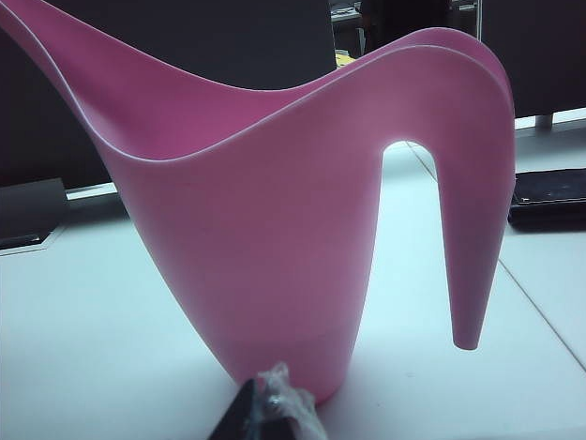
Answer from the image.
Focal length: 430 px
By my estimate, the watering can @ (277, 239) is 18.6 cm from the camera.
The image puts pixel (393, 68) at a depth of 14.8 cm.
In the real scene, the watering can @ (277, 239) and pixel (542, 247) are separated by 31.0 cm, point to point.
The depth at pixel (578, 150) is 56.0 cm.
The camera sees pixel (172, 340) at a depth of 36.1 cm.
